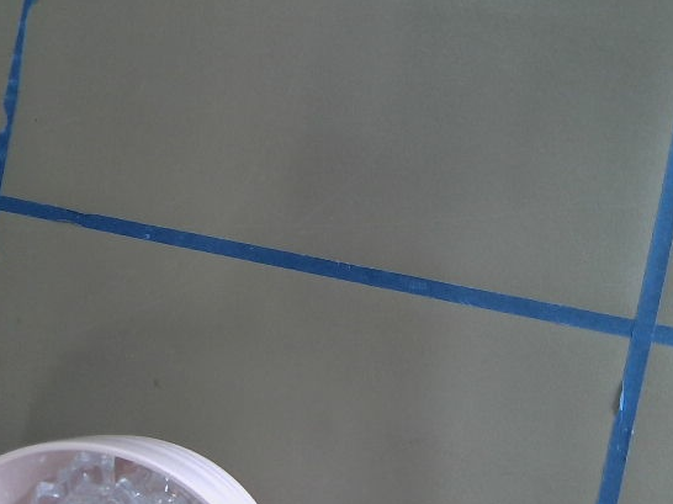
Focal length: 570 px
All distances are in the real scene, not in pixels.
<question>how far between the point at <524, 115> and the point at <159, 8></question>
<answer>23.2 centimeters</answer>
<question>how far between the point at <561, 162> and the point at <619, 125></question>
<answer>3.6 centimeters</answer>
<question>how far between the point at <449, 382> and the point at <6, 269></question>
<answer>29.0 centimeters</answer>
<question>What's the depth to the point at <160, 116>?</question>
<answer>35.3 centimeters</answer>
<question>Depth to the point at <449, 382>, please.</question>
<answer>32.4 centimeters</answer>
